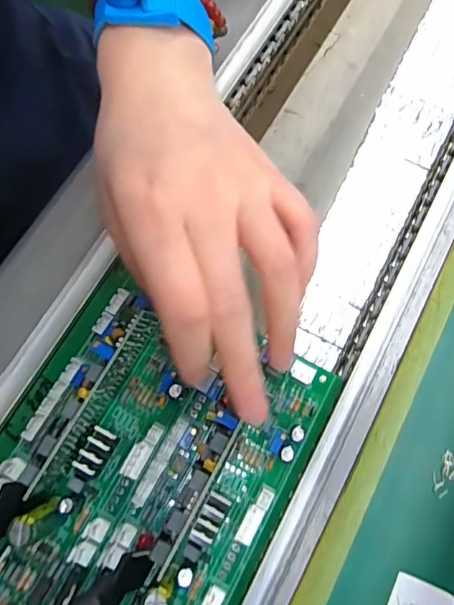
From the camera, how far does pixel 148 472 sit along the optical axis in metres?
0.245

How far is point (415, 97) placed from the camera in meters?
0.345

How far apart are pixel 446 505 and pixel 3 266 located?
0.829ft

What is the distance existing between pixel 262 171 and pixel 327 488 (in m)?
0.148

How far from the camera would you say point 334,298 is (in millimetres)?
341

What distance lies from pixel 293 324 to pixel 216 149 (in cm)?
7.5

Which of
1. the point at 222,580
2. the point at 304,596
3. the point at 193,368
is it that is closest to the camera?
the point at 193,368

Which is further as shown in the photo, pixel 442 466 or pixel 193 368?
pixel 442 466

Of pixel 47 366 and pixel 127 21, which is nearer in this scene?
pixel 127 21

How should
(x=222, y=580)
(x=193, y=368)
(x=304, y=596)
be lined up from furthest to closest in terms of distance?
(x=222, y=580) → (x=304, y=596) → (x=193, y=368)

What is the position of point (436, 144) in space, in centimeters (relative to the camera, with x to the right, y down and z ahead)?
(17.3, -13.1, 33.8)

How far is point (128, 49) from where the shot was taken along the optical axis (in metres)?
0.194

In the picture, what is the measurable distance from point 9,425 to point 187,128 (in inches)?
6.69

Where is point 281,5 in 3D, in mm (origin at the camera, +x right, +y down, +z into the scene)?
(34, -191, 265)

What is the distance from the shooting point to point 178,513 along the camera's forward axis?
0.214 meters

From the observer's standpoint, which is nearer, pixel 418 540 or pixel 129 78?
pixel 129 78

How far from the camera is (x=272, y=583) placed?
0.229 m

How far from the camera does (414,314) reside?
230 mm

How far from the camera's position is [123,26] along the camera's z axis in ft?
0.627

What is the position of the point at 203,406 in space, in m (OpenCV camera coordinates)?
(-0.008, 0.048, 0.249)

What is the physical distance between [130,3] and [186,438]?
19.7 centimetres

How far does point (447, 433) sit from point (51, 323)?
0.672 feet

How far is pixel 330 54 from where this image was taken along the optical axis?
1.221 ft
